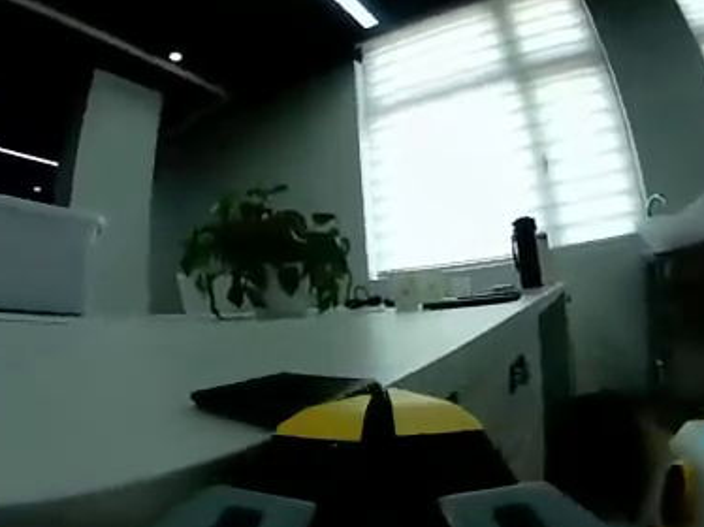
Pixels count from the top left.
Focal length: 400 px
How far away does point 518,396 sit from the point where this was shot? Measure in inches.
14.9 in
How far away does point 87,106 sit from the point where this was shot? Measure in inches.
95.4 in
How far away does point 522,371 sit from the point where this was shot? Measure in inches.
15.8 in
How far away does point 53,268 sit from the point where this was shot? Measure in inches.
28.1 in
